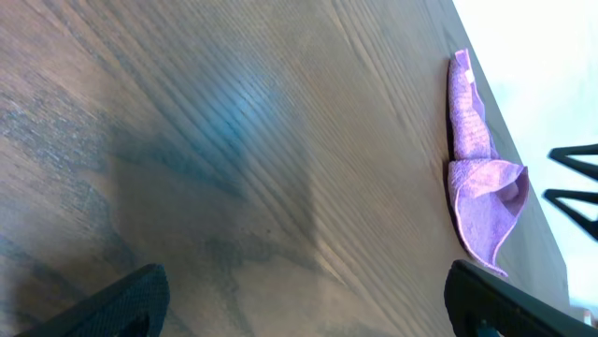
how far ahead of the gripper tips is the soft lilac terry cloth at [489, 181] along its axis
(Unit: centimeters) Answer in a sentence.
Looking down the gripper's axis, the fingertips are behind the soft lilac terry cloth at [489, 181] by 27.2 cm.
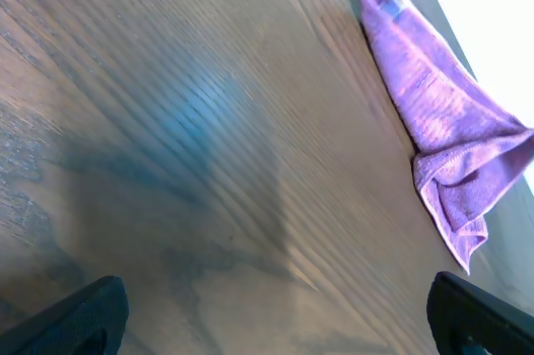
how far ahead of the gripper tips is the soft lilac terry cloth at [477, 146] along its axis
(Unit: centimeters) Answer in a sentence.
Looking down the gripper's axis, the fingertips are behind the soft lilac terry cloth at [477, 146] by 24.4 cm.
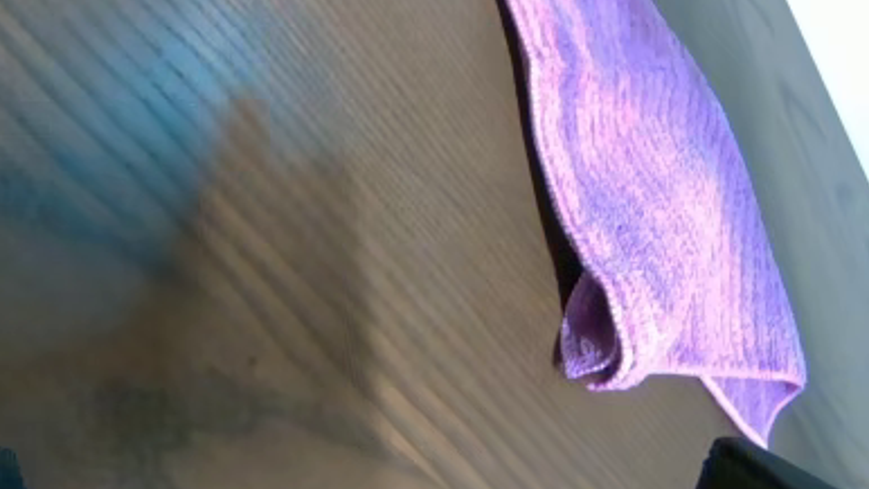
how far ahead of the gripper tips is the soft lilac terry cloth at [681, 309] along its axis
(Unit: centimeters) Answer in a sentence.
Looking down the gripper's axis, the fingertips are behind the soft lilac terry cloth at [681, 309] by 19.7 cm.
